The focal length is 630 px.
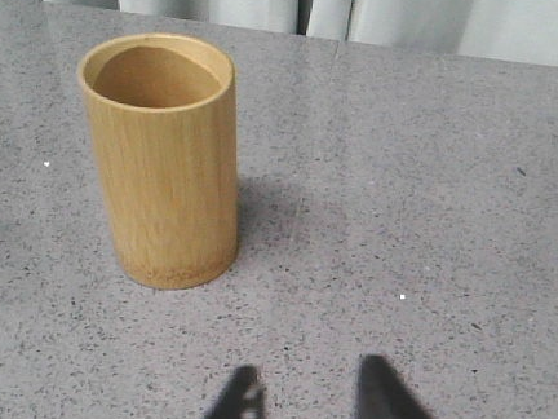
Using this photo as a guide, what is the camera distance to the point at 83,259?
1.333ft

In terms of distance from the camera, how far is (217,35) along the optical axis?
0.649 meters

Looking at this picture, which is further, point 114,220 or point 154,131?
point 114,220

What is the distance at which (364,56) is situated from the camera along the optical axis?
63.2 centimetres

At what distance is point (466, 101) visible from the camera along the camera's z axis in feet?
1.892

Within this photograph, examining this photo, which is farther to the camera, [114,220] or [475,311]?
[475,311]

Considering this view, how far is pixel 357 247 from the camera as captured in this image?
42.7 cm

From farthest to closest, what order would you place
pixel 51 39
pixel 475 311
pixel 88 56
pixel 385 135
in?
pixel 51 39
pixel 385 135
pixel 475 311
pixel 88 56

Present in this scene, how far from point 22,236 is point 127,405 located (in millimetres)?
151

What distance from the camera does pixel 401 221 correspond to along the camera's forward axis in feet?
1.471

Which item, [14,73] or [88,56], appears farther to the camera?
[14,73]

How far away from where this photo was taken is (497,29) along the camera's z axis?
655 mm

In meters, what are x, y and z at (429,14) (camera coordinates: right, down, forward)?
(0.152, -0.196, 0.648)

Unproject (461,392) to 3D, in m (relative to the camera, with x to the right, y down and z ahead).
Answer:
(0.100, 0.100, 0.343)

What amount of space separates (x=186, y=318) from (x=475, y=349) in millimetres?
170

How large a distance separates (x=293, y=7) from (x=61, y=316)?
1.355 feet

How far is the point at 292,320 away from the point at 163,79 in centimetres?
16.0

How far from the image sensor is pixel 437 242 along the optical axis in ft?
1.422

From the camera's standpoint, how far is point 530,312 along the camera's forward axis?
38.9 centimetres

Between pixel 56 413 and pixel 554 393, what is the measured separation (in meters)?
0.265

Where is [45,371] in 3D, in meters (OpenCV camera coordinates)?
(-0.124, 0.086, 0.343)

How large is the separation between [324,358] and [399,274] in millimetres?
85

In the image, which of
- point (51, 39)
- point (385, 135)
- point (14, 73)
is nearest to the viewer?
point (385, 135)
